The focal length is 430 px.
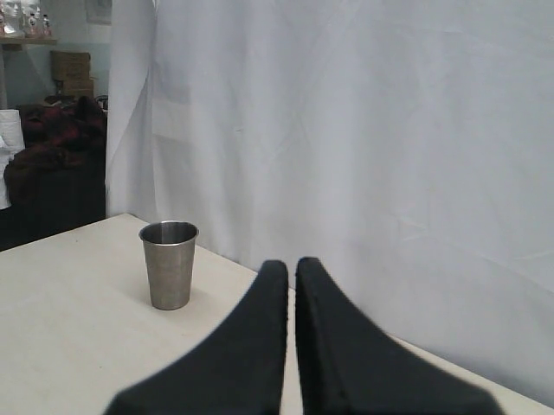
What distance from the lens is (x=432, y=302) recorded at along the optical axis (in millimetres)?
627

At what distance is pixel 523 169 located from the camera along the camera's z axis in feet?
1.722

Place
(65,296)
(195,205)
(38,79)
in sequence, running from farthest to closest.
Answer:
(38,79)
(195,205)
(65,296)

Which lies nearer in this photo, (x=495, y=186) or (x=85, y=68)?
(x=495, y=186)

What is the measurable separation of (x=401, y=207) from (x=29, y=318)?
1.882 feet

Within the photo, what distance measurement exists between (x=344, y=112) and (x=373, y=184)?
0.116m

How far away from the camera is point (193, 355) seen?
6.9 centimetres

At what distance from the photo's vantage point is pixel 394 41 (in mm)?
576

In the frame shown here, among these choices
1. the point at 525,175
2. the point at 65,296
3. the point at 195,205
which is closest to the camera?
the point at 525,175

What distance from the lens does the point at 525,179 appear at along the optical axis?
526mm

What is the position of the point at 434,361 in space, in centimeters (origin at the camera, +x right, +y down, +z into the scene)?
(22.8, 25.0, 62.5)

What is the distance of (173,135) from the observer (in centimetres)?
84.6

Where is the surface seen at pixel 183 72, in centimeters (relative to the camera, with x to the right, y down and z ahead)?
(-17.4, -21.9, 79.3)

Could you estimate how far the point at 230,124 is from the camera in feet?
2.509

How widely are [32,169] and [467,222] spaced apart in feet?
2.646

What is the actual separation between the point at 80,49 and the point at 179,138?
4.450 meters

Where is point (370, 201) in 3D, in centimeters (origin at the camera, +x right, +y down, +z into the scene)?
(14.3, 1.7, 64.8)

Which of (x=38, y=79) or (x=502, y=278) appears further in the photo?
(x=38, y=79)

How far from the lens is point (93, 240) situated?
0.881m

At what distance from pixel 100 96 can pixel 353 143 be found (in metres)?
4.829

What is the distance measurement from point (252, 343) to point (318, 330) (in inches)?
0.51

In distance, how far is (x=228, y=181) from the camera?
31.48 inches

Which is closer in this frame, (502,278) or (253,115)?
(502,278)
